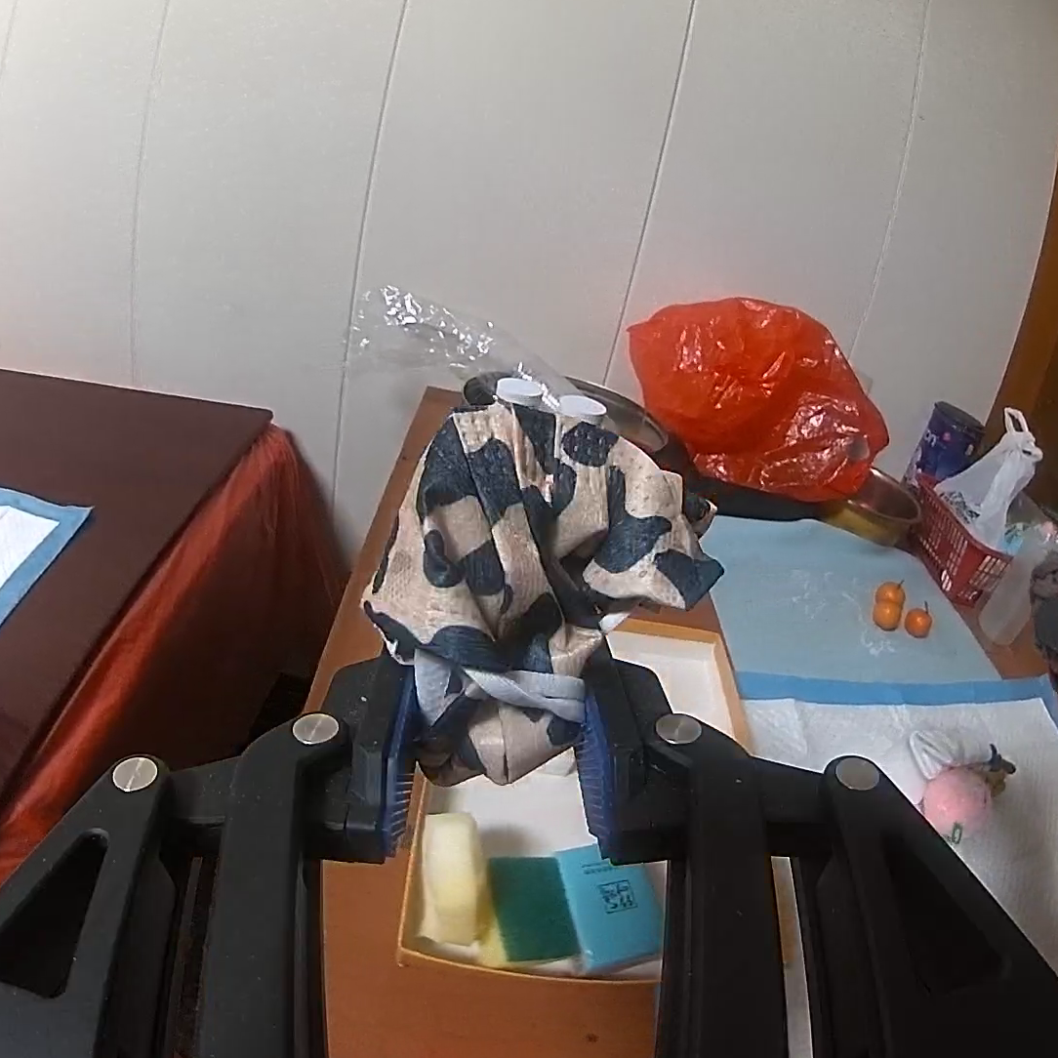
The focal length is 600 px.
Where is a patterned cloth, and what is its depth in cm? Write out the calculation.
Location: (534, 526)
Endpoints: (417, 686), (631, 444)
Size in pixels = √((631 − 417)² + (686 − 444)²) = 323 px
True size ≈ 5.2 cm
Depth = focal length × true size ÷ size in pixels = 600 × 5.2 ÷ 323 = 9.7 cm
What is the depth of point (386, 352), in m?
0.80
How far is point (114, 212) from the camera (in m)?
0.78
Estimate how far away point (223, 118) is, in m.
0.72
